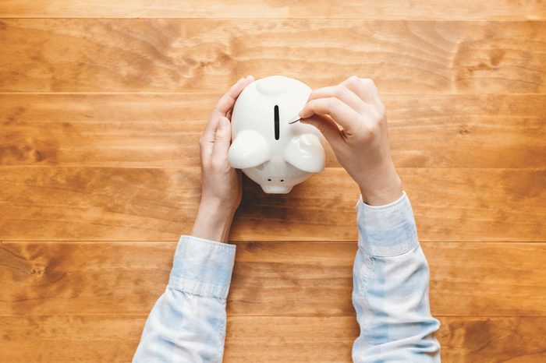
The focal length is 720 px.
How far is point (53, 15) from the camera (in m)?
1.098
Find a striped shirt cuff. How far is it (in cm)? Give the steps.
Location: (203, 267)
Endpoints: (173, 262), (231, 273)
Apparent size = √((231 − 173)² + (273 − 262)²) = 59 px
True size ≈ 8.4 cm
Distance = focal length × true size / apparent size = 720 × 8.4 / 59 = 102.5 cm
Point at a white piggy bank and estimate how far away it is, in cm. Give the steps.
Location: (274, 135)
Endpoints: (265, 77), (285, 192)
Apparent size = √((285 − 265)² + (192 − 77)²) = 117 px
True size ≈ 15.3 cm
Distance = focal length × true size / apparent size = 720 × 15.3 / 117 = 94.2 cm
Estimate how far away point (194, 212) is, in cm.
108.0
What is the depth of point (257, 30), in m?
1.087
